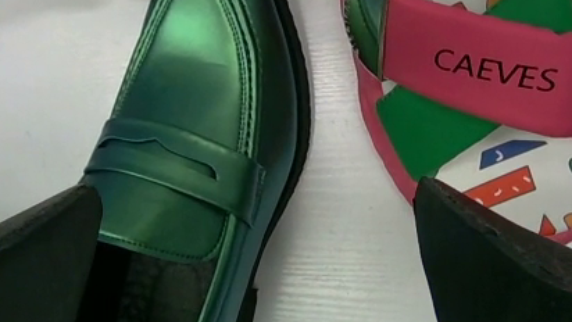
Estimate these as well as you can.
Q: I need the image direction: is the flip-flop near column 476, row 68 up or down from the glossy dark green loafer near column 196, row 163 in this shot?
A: Up.
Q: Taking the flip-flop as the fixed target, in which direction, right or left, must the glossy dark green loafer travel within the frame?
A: Right.
